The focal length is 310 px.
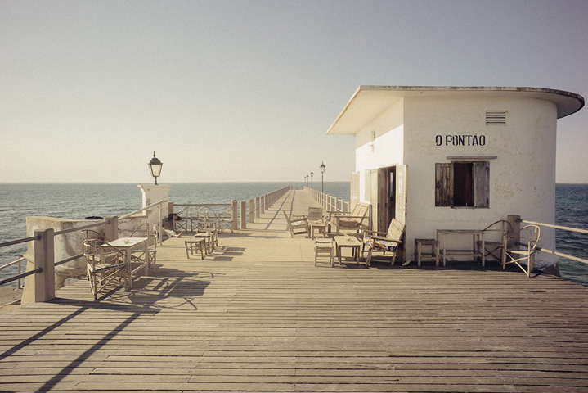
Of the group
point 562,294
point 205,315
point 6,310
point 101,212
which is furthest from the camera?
point 101,212

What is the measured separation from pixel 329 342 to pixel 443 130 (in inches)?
217

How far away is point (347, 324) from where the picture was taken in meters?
3.85

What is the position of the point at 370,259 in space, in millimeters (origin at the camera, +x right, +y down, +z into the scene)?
(1673, 1361, 6676)

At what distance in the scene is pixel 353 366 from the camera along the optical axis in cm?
299

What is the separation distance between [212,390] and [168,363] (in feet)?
2.13

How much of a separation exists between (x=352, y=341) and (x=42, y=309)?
428cm

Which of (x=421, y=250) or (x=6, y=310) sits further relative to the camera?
(x=6, y=310)

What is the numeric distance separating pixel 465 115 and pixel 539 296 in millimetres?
3962

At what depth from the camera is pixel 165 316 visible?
409 centimetres

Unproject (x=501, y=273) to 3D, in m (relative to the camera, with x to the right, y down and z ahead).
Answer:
(4.15, 1.53, 6.13)

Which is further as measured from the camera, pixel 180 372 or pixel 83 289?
pixel 83 289

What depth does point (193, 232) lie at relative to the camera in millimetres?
10742

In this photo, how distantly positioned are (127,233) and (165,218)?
1.36m

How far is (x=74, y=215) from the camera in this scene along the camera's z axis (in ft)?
137

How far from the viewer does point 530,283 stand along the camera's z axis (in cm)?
546

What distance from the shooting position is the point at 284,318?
4035 millimetres

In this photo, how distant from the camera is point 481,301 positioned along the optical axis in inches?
182

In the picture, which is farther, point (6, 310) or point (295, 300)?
point (6, 310)

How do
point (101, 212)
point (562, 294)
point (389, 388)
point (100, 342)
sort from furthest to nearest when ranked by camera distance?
1. point (101, 212)
2. point (562, 294)
3. point (100, 342)
4. point (389, 388)

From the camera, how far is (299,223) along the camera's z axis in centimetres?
1106

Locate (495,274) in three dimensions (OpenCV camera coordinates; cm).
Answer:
(394, 153, 601)

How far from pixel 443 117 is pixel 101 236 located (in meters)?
7.28
